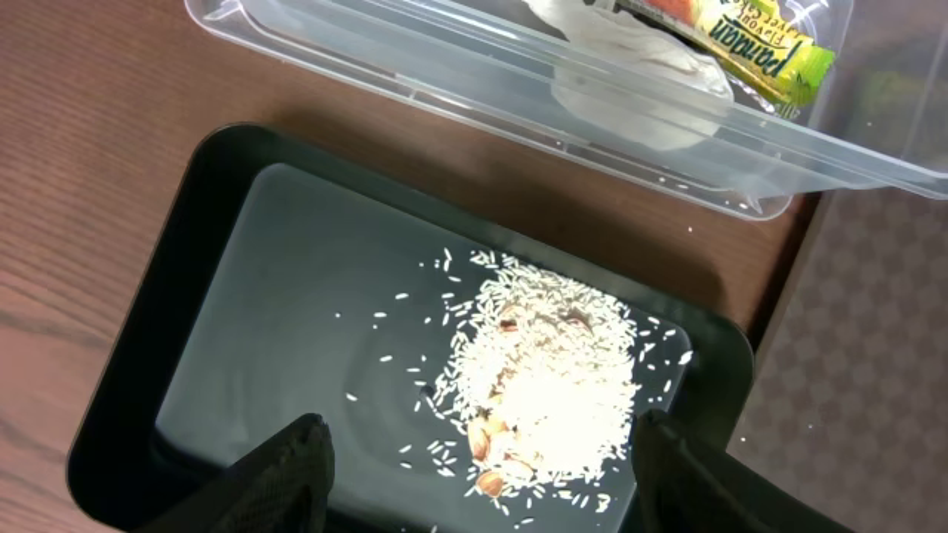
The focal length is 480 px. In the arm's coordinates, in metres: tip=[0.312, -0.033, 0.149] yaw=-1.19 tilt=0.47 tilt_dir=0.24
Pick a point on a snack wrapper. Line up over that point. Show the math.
Snack wrapper: at (765, 51)
Spot straight below the gripper: (454, 335)
Error right in the image: about 0.155 m
Error up in the image: about 0.146 m
Image right, in the arm's axes = (cos(yaw), sin(yaw)) = (cos(-1.19), sin(-1.19)) = (0.372, -0.928)
Image up, in the arm's axes = (-sin(yaw), cos(yaw)) = (0.928, 0.372)
Move = error right * image right + error up * image up = 0.155 * (0.372, -0.928) + 0.146 * (0.928, 0.372) = (0.193, -0.090) m
Target = tip + move = (0.312, -0.033) + (0.193, -0.090) = (0.505, -0.123) m
Distance to move = sqrt(0.193^2 + (-0.090)^2) = 0.213 m
Lined up before moving (within 0.02 m)? 0.213 >= 0.02, so no
